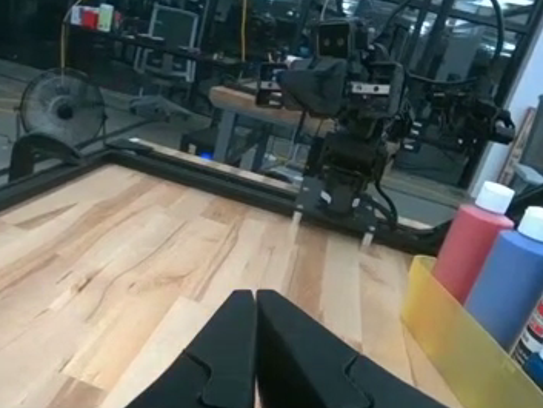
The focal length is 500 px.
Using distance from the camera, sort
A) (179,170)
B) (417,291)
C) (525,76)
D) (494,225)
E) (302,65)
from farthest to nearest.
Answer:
(525,76), (179,170), (302,65), (417,291), (494,225)

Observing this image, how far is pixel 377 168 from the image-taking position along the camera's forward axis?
0.741m

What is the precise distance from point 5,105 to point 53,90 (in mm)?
1025

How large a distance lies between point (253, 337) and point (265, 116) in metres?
1.948

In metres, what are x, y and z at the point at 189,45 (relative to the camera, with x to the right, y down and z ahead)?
(-0.734, -1.412, 4.429)

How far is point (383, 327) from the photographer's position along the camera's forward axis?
0.519 meters

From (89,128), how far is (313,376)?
3.506m

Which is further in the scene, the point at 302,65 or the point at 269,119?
the point at 269,119

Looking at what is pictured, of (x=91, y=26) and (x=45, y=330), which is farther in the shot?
(x=91, y=26)

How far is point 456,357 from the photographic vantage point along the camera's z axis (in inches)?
17.55

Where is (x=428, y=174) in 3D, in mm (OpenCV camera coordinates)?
(1535, -285, 5132)

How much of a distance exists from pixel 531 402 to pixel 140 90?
4.722m

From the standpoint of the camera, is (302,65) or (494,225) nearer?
(494,225)

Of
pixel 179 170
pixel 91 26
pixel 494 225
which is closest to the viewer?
pixel 494 225

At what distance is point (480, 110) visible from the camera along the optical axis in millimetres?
1996

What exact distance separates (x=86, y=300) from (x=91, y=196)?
0.818ft

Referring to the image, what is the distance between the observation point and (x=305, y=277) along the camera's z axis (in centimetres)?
58.0

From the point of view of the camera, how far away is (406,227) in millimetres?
814

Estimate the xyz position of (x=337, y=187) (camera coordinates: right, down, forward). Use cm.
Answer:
(9.5, -2.4, 75.1)

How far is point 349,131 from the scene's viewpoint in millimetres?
713

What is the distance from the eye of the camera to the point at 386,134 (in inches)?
28.63

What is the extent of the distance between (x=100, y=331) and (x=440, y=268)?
322 mm

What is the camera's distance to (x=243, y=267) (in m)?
0.562
